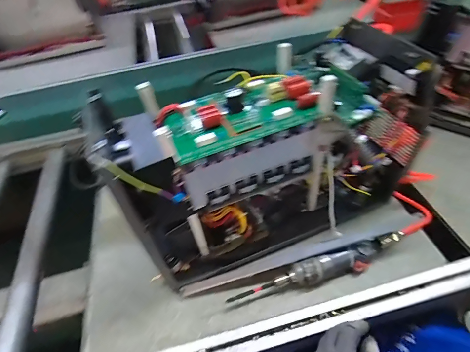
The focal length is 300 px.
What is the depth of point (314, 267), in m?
0.47
